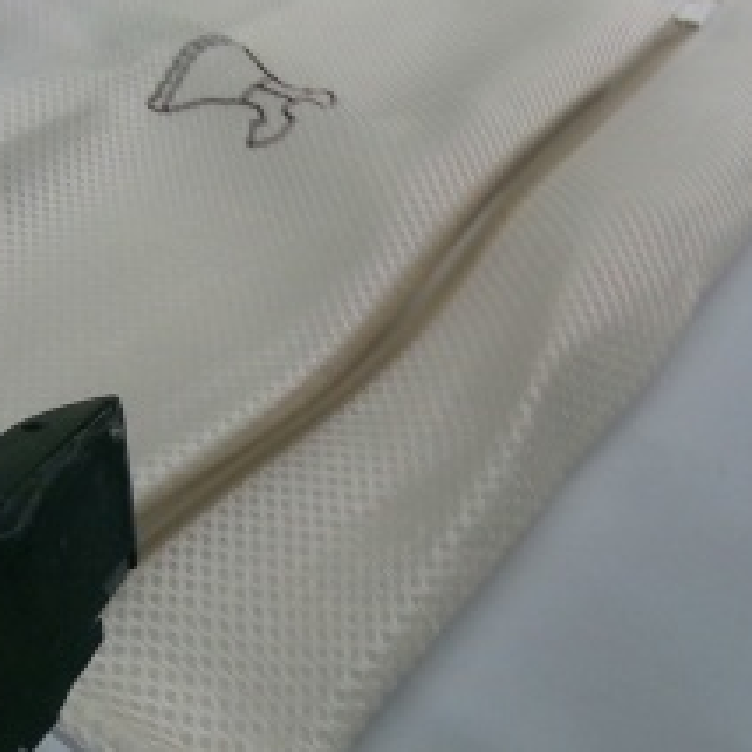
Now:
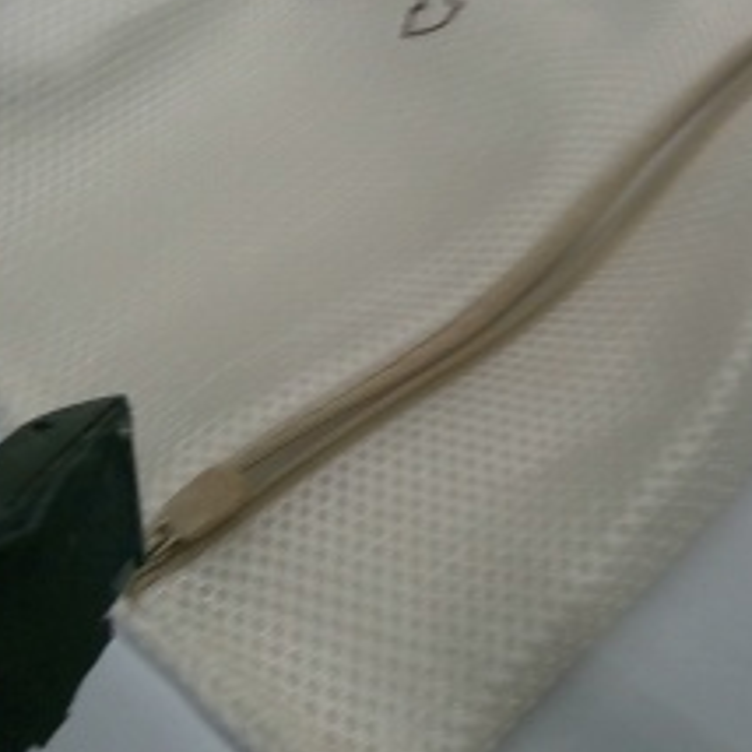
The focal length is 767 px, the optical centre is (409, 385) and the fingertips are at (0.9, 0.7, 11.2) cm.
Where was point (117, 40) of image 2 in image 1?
out of view
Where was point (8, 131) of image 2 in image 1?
out of view
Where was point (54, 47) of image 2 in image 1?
out of view
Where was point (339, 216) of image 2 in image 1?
[196, 306]
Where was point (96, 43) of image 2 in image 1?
out of view
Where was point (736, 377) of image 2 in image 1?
[530, 410]
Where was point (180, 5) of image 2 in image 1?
[43, 132]
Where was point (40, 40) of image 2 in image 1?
out of view
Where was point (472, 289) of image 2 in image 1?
[315, 360]
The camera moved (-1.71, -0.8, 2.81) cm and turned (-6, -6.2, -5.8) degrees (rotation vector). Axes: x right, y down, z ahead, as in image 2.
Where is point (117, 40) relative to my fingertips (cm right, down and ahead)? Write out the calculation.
Match in image 1: out of view, so can't triangulate
Depth by eye: about 23.9 cm
Right of the camera: about -9.2 cm
Down from the camera: about -10.9 cm
From the fingertips = (right, down, depth) - fingertips = (-9.2, -10.9, 23.9) - (0.9, 0.7, 11.2) = (-10.1, -11.6, 12.7) cm
Between the fingers? no
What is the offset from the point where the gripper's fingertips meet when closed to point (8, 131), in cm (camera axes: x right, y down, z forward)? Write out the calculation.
Match in image 1: out of view, so can't triangulate
Depth by eye: about 22.7 cm
Right of the camera: about -12.0 cm
Down from the camera: about -7.6 cm
From the fingertips = (right, down, depth) - fingertips = (-12.0, -7.6, 22.7) - (0.9, 0.7, 11.2) = (-12.9, -8.3, 11.5) cm
Between the fingers? no
